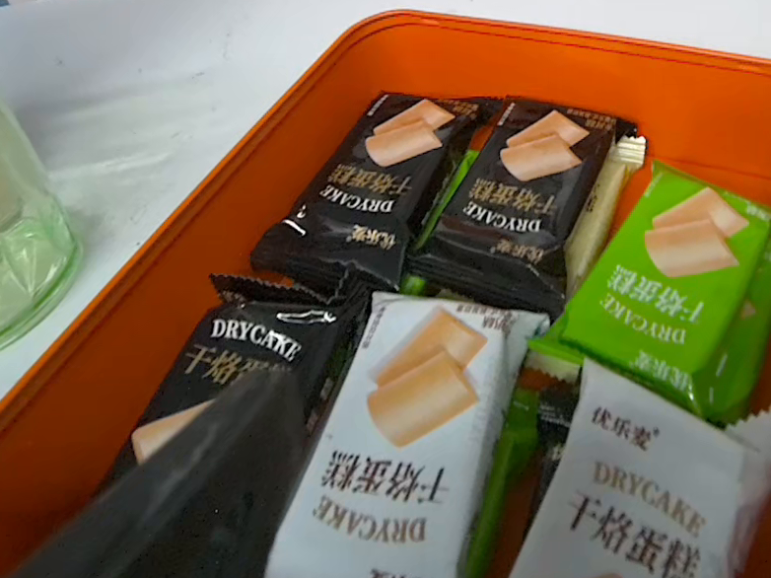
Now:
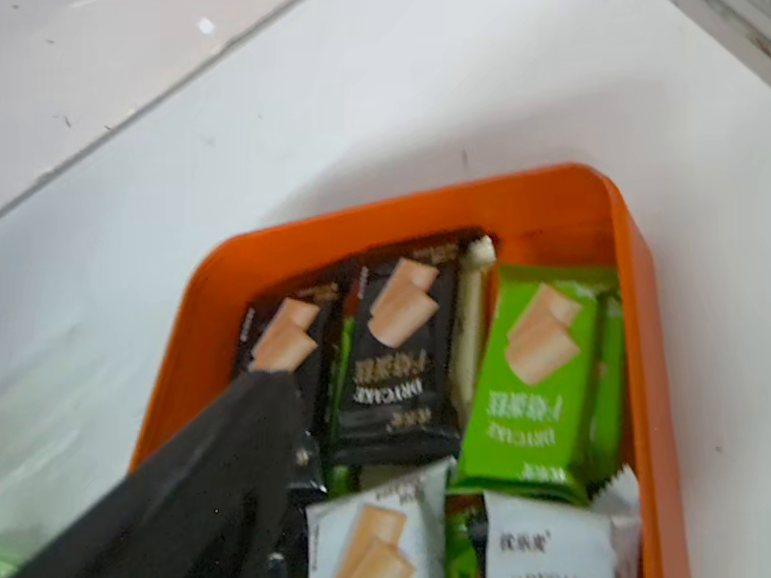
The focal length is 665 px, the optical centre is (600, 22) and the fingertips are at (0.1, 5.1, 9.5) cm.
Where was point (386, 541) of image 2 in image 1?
[454, 357]
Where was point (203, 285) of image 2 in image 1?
[348, 51]
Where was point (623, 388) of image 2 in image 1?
out of view
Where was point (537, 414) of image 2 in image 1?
[669, 309]
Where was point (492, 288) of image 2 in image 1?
[638, 182]
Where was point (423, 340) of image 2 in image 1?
[554, 188]
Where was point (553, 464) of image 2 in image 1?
[677, 365]
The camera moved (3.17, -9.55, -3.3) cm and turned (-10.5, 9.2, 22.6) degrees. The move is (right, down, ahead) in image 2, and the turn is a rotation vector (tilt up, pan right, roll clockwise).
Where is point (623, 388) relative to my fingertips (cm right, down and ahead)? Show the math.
In image 1: out of view, so can't triangulate
Depth: about 24.4 cm
Right of the camera: about 0.8 cm
Down from the camera: about 12.5 cm
From the fingertips = (right, down, depth) - fingertips = (0.8, 12.5, 24.4) - (0.1, 5.1, 9.5) = (0.7, 7.4, 14.9) cm
Between the fingers? no
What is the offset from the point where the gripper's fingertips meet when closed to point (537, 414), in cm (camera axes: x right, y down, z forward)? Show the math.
In image 1: (669, 309)
Lens distortion: small
Corrected for the turn = (669, 309) rotated by (10.5, -9.2, -22.6) degrees = (638, 149)
Parallax in y = 149 - 414 = -265 px
Pixels from centre = 149 - 22 = 127 px
Depth = (focal length * move down - pixels from centre * move ahead) / parallax = (665 * (-9.55) - 127 * (-3.3)) / (-265) = (-6350.75 - (-419.1)) / (-265) = -5931.65 / (-265) = 22.4 cm
Right of the camera: about -2.1 cm
Down from the camera: about 12.3 cm
From the fingertips = (right, down, depth) - fingertips = (-2.1, 12.3, 22.4) - (0.1, 5.1, 9.5) = (-2.2, 7.2, 12.9) cm
Between the fingers? no
